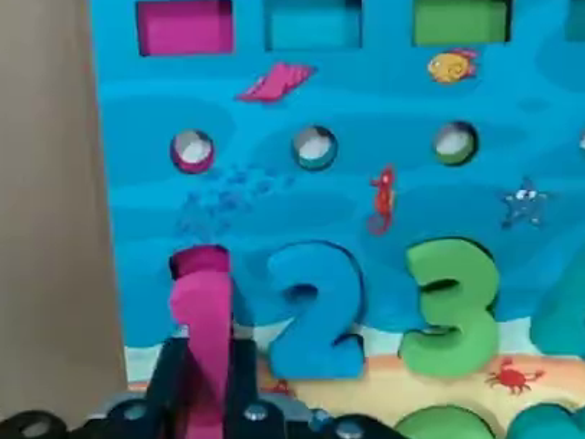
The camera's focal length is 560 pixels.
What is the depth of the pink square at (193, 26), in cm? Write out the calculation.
True span: about 2.5 cm
Edges: (139, 28), (232, 25)
Apparent span = sqrt((232 - 139)^2 + (28 - 25)^2) = 93 px
Depth = focal length * true span / apparent span = 560 * 2.5 / 93 = 15.1 cm
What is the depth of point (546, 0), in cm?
14.3
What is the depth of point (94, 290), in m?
0.171
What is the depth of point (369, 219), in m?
0.157
